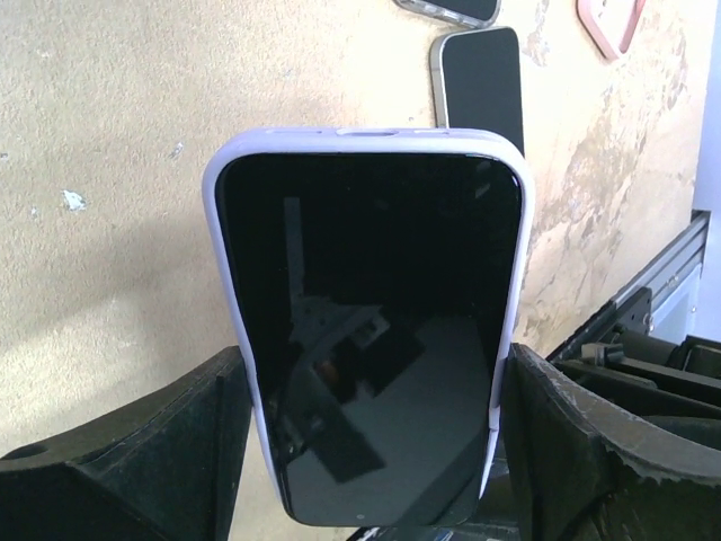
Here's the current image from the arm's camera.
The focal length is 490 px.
Depth estimate for point column 503, row 67, please. (in inches) Just the number.
10.6
Point column 126, row 386 vs point column 610, row 247, which is nearer the lens?
point column 126, row 386
What's the depth to point column 154, row 282? (in inches) Just the number.
7.3
dist point column 705, row 95 to point column 610, row 247? (in inches) Just the number.
9.8
what is distance of point column 705, row 95 to the camera
(in inches) Just the number.
20.2
Where along the depth axis is point column 428, row 300, counting from the camera? (in inches) Just the number.
5.0
Distance from point column 451, row 513 to point column 154, row 282? (in inches) Just the number.
5.3
In this picture, how far from the camera is point column 451, row 513? (in inches) Just the number.
6.5
